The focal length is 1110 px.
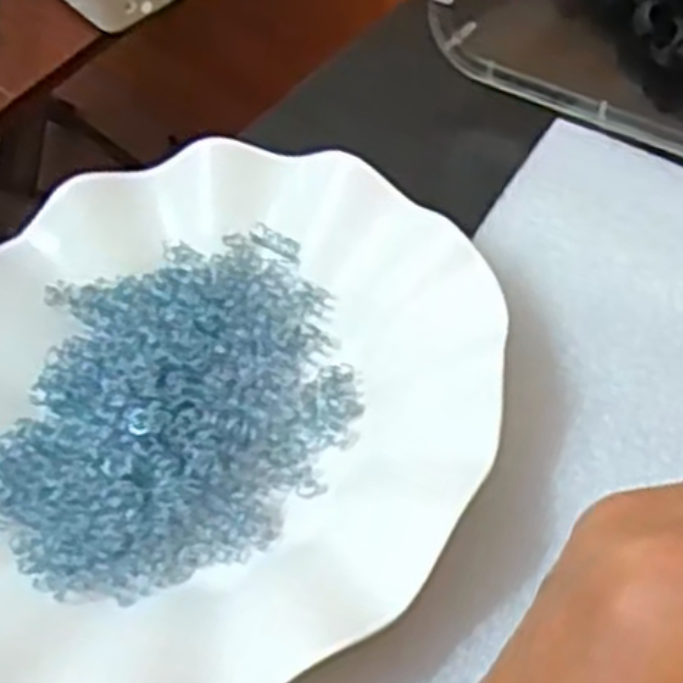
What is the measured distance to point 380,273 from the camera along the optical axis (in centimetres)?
34.9

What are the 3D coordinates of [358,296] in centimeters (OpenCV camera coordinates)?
(0.6, -1.4, 35.2)

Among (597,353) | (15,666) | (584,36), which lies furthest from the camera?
(584,36)

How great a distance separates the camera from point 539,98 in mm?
389

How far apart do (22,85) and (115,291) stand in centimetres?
43.2

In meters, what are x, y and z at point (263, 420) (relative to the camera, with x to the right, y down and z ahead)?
(-0.023, 0.023, 0.333)

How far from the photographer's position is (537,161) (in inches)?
14.82

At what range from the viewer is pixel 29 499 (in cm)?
33.1

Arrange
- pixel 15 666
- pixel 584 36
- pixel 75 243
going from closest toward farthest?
pixel 15 666 → pixel 75 243 → pixel 584 36

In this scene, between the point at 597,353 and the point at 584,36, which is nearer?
the point at 597,353

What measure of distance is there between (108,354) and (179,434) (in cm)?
3.9

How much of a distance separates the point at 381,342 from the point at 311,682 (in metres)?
0.10

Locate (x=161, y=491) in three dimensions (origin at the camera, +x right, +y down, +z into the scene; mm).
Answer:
(-50, 41, 318)

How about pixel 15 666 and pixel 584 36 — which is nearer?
pixel 15 666

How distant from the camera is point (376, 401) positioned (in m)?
0.33

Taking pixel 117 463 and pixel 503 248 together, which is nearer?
pixel 117 463

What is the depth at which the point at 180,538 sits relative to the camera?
0.32 meters

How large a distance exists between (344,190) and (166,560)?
0.13m

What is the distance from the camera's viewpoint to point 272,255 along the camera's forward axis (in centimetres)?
36.4

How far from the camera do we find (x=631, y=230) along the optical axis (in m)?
0.36

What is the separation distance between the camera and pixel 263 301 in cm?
35.6

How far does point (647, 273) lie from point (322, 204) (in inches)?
4.22

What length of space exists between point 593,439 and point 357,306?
84 millimetres
